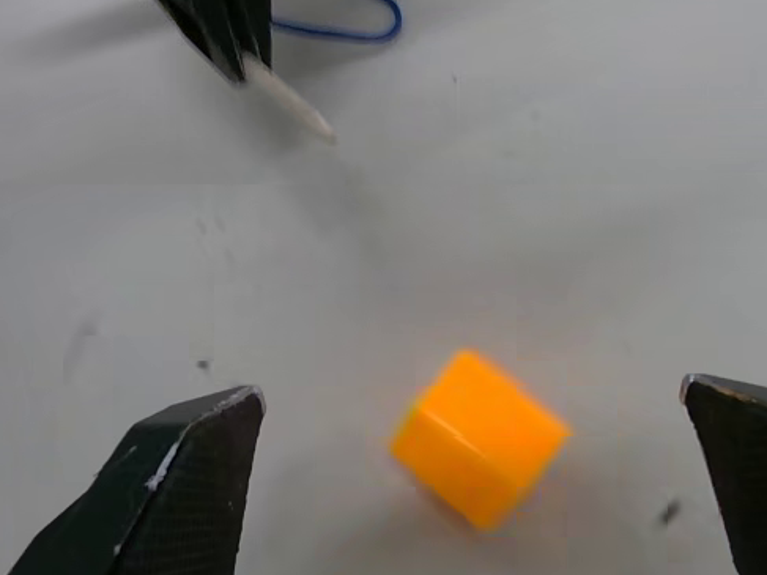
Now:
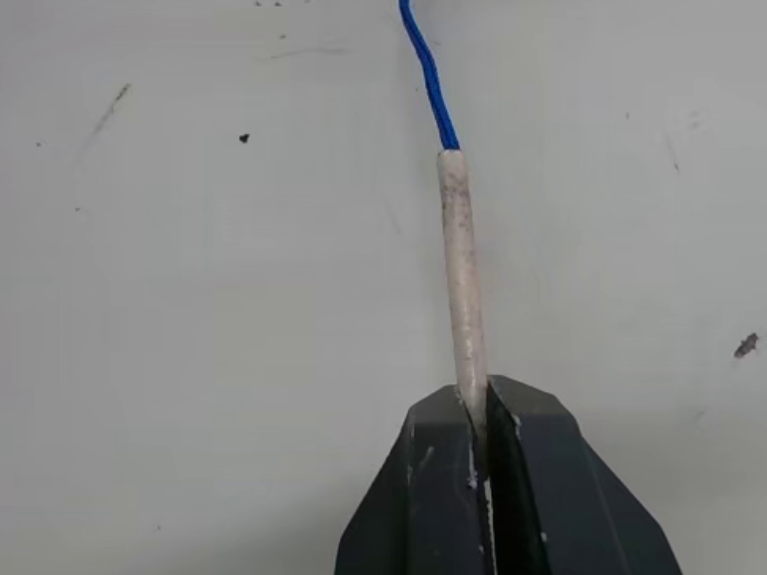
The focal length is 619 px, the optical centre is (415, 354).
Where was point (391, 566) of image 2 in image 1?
on the gripper
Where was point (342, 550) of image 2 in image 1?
on the gripper
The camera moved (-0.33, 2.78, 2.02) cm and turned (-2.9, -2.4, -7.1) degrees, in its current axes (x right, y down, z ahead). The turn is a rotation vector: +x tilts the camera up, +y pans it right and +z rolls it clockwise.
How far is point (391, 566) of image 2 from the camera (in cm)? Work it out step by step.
In image 1: it moves with the camera, so can't triangulate
Depth ~ 6.3 cm
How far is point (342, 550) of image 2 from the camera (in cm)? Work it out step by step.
In image 1: it moves with the camera, so can't triangulate
Depth ~ 6.8 cm
